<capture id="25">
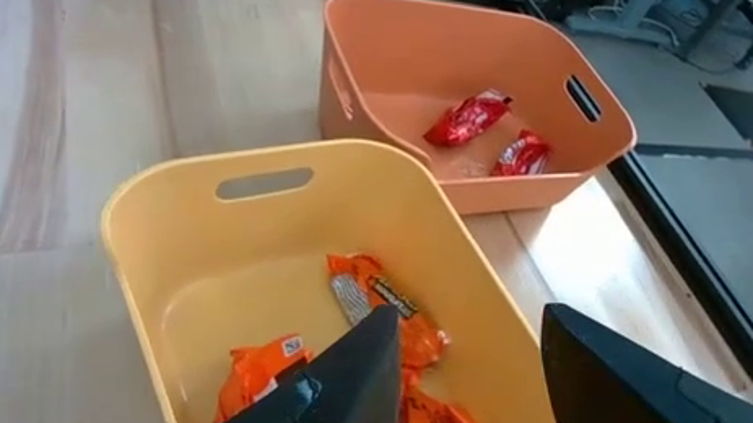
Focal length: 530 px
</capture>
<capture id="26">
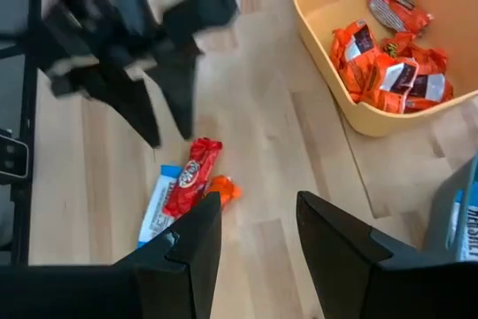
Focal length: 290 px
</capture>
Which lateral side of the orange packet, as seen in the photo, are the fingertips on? Left
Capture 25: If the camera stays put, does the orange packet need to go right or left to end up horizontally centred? Right
